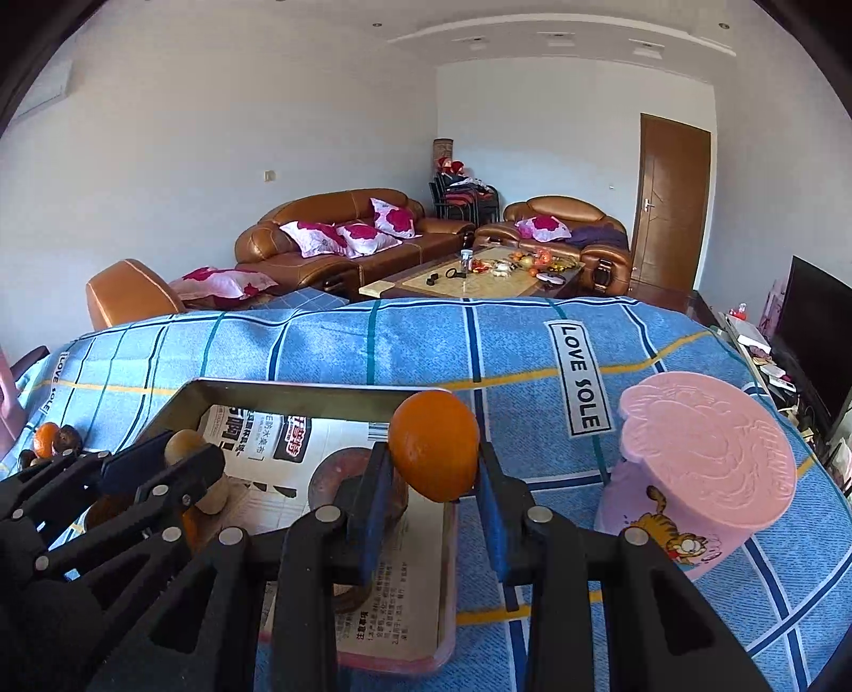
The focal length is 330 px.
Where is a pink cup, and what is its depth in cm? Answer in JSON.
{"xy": [693, 447], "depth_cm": 10.0}
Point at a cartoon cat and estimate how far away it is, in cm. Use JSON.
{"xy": [681, 546], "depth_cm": 8.7}
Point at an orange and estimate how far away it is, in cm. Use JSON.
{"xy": [433, 433], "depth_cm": 10.4}
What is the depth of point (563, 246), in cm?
270.9
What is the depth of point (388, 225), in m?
2.71
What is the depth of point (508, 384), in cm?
23.1
